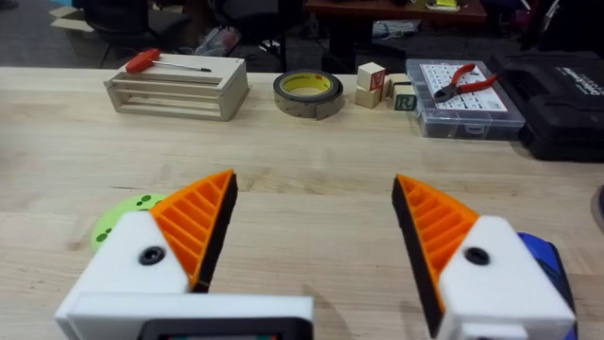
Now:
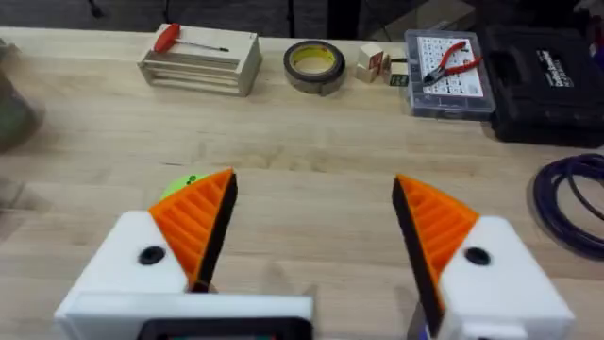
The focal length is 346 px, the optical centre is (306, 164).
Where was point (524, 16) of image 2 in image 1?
hidden
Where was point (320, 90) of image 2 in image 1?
[315, 112]
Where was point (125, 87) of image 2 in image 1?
[89, 114]
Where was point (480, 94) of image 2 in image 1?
[504, 109]
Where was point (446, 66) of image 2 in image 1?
[458, 84]
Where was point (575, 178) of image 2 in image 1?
out of view
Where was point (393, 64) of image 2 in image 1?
[396, 87]
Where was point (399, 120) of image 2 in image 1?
[411, 140]
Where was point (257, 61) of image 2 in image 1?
[243, 90]
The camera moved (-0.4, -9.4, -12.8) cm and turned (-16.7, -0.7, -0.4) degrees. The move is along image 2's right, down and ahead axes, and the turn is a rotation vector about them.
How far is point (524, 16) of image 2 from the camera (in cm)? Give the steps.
In image 1: hidden, so can't triangulate
Estimated depth ≈ 211.4 cm
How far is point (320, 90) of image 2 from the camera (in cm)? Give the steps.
In image 1: (315, 112)
Lens distortion: small
With the camera's turn undone = (315, 112) rotated by (16.7, 0.7, 0.4) degrees = (321, 1)
Disparity in y = 1 - 90 = -89 px
Pixels from centre = 1 - 164 = -163 px
Depth = (focal length × move down - pixels from centre × move ahead) / disparity = (346 × (-9.4) - (-163) × (-12.8)) / (-89) = (-3252.4 - 2086.4) / (-89) = -5338.8 / (-89) = 60.0 cm
